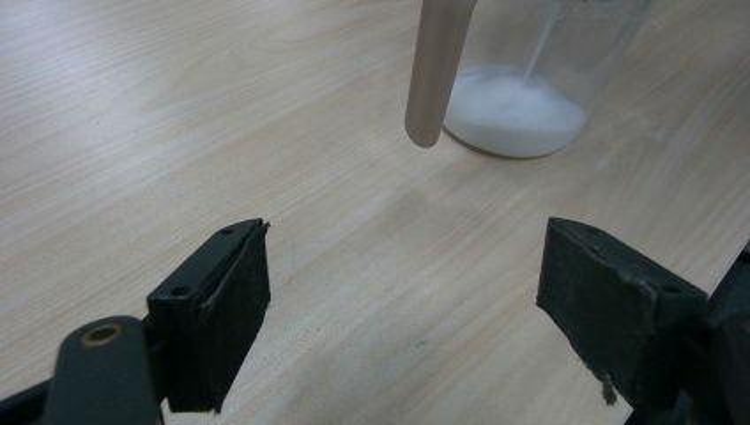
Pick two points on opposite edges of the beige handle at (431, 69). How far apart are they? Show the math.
Actual span ≈ 1.5 cm
Edge pixels: (413, 64), (454, 75)
Apparent span = √((454 − 413)² + (75 − 64)²) = 42 px
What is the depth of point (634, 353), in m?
0.065
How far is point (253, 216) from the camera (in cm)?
16.5
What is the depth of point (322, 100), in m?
0.212
